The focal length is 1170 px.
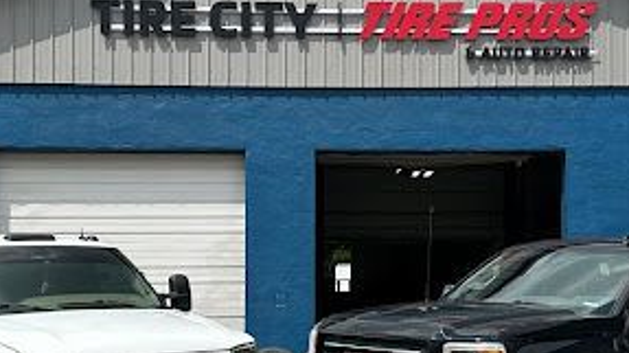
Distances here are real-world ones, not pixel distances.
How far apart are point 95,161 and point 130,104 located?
35.6 inches

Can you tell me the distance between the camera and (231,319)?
15515 millimetres

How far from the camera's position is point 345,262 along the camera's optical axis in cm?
2798

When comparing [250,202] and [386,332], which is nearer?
[386,332]

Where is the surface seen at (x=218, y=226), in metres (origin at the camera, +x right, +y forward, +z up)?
(-1.28, 15.62, -0.67)

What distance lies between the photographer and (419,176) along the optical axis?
23.4 m

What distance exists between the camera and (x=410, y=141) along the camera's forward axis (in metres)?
15.6

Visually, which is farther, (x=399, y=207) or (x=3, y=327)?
(x=399, y=207)

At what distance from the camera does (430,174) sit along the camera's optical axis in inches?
910

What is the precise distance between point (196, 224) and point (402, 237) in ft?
38.0

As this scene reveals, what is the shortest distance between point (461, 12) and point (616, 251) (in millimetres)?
7359

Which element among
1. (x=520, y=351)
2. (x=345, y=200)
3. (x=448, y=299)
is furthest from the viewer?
(x=345, y=200)

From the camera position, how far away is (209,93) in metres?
15.5

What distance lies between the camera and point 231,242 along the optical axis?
1560cm

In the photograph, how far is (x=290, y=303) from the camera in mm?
15397

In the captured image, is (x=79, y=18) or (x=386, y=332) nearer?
(x=386, y=332)

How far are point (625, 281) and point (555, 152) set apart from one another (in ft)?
25.1

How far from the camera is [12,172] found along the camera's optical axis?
15555 mm

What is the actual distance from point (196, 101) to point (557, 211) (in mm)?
5600

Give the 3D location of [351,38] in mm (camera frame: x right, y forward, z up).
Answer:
(493, 15625, 1810)

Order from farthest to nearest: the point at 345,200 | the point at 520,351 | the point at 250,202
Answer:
1. the point at 345,200
2. the point at 250,202
3. the point at 520,351

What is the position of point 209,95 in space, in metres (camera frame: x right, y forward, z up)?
(-1.38, 15.52, 1.05)

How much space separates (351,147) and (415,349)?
8095 mm
